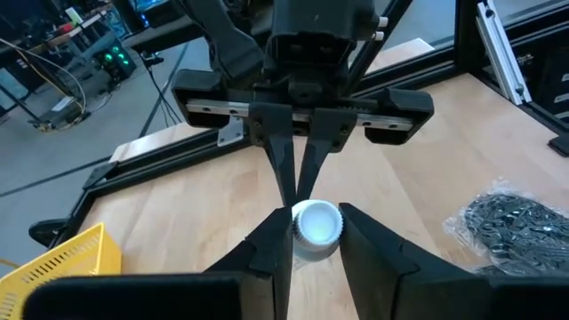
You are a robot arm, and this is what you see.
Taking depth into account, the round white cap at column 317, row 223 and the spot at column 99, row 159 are three hundred fifteen centimetres apart.
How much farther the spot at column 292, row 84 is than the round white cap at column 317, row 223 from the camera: ten centimetres.
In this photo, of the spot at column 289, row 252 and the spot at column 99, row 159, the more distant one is the spot at column 99, row 159.
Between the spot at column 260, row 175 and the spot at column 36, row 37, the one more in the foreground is the spot at column 260, row 175.
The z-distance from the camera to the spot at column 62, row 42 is three hundred fifty-nine centimetres.
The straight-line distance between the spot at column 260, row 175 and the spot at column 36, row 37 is four hundred sixty-three centimetres.
